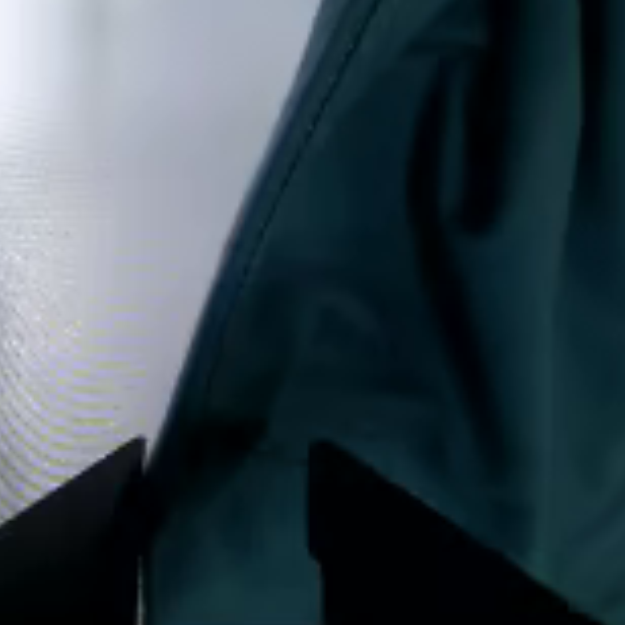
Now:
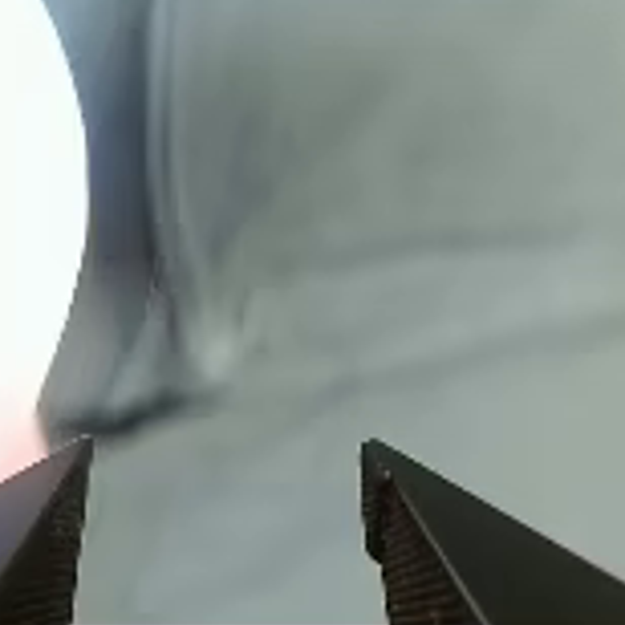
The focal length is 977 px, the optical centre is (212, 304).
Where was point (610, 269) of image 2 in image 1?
out of view
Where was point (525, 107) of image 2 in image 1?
out of view
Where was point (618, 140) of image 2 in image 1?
out of view
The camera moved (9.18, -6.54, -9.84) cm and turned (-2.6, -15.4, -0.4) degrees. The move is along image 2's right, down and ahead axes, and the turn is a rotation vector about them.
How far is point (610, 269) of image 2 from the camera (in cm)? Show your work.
Same point in image 1: out of view, so can't triangulate
Depth: about 31.8 cm
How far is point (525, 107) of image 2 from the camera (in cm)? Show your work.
Same point in image 1: out of view, so can't triangulate
Depth: about 28.0 cm
